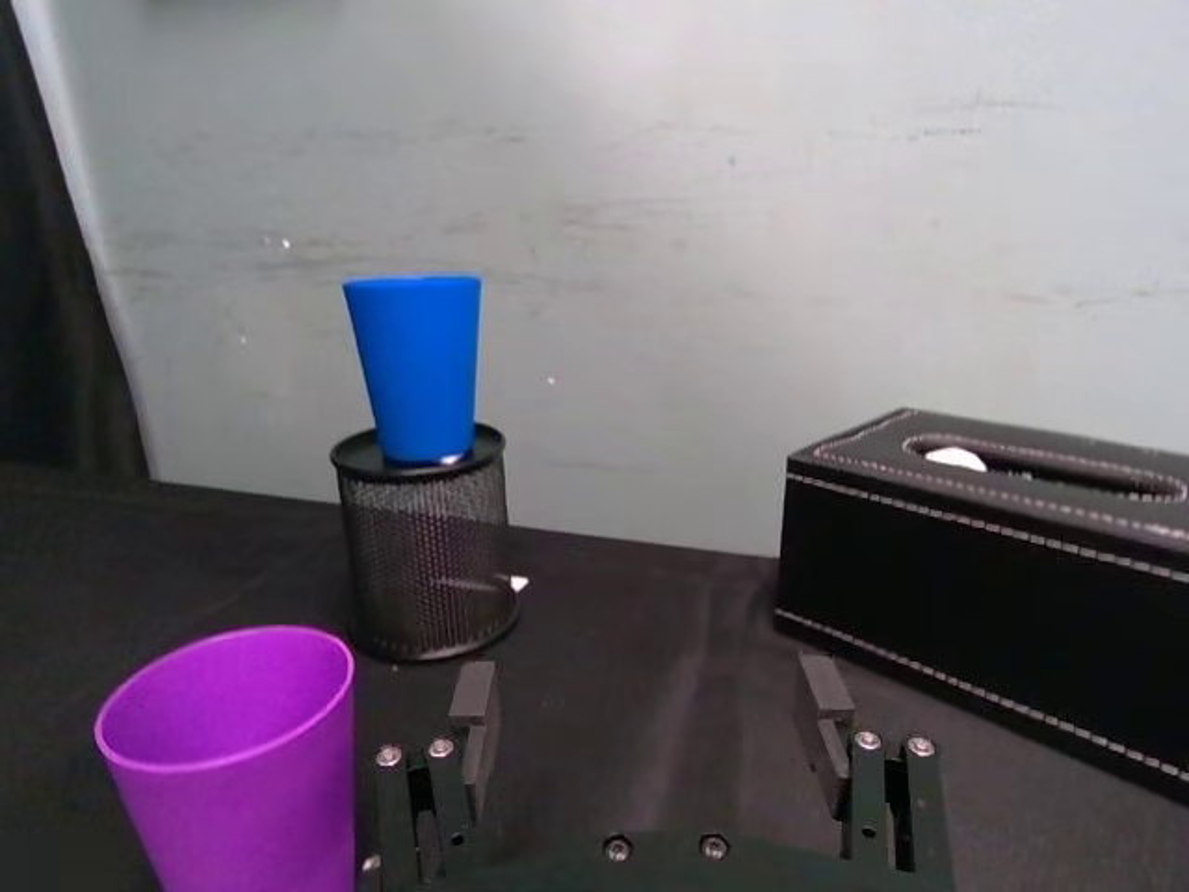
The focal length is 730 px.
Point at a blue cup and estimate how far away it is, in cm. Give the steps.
Position in the image: (415, 324)
Edge pixels: (363, 368), (476, 368)
Size in the image = 476 - 363 = 113 px
Physical size ~ 5.1 cm
Depth = focal length * physical size / size in the image = 730 * 5.1 / 113 = 32.9 cm
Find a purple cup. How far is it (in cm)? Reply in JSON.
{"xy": [209, 766], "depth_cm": 16.4}
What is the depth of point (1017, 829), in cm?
25.2
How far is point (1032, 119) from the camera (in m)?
0.56
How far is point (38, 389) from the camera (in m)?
0.88
